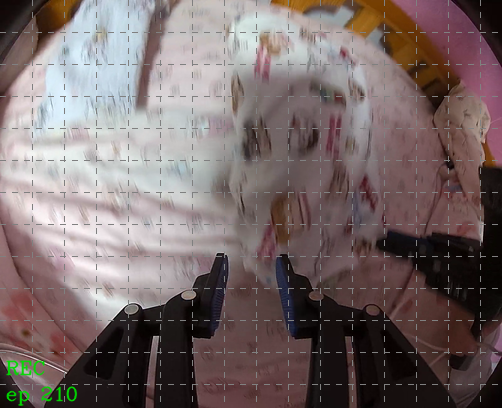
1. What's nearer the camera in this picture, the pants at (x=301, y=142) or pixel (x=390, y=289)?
In the depth comparison of the pants at (x=301, y=142) and pixel (x=390, y=289), the closer one is the pants at (x=301, y=142).
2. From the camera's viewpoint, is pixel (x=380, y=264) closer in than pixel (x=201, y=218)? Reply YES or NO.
NO
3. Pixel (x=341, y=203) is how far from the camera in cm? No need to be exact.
In camera coordinates, pixel (x=341, y=203) has a depth of 15 cm.
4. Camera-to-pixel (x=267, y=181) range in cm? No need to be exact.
The camera sees pixel (x=267, y=181) at a depth of 14 cm.
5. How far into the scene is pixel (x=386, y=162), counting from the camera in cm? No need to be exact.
The distance from the camera to pixel (x=386, y=162) is 23 cm.
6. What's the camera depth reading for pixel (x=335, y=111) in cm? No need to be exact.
Along the camera's viewing axis, pixel (x=335, y=111) is 14 cm out.
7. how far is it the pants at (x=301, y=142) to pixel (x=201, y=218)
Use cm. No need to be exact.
As the crow flies, the pants at (x=301, y=142) to pixel (x=201, y=218) is 11 cm.
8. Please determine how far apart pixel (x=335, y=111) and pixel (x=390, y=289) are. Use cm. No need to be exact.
The segment joining pixel (x=335, y=111) and pixel (x=390, y=289) has a length of 26 cm.
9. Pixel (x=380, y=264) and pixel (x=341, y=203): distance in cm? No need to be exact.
The 3D distance between pixel (x=380, y=264) and pixel (x=341, y=203) comes to 15 cm.
